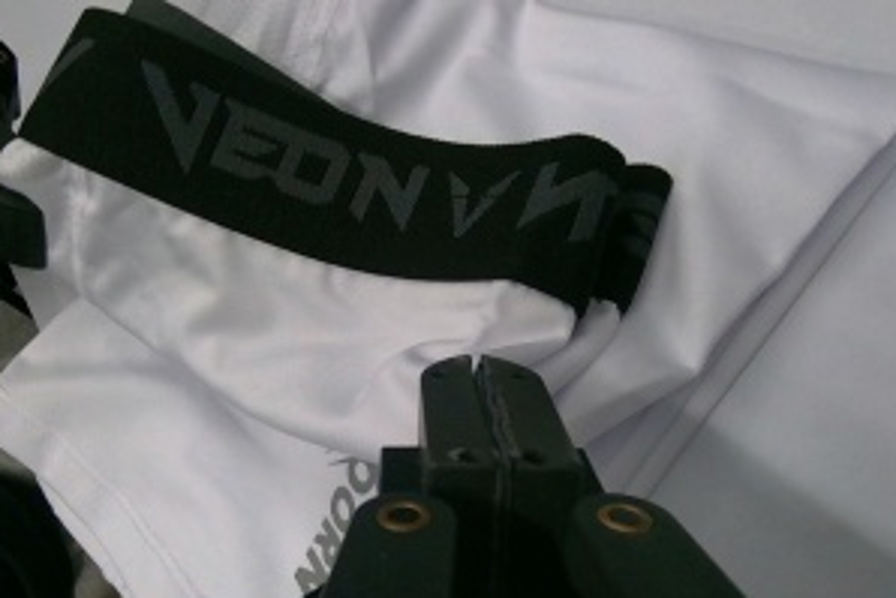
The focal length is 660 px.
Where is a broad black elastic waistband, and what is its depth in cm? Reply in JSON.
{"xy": [172, 112], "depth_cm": 15.3}
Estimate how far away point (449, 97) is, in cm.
20.1
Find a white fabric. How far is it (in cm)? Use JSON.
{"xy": [202, 500], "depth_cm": 18.0}
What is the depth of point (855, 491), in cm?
11.3
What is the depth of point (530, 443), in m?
0.079
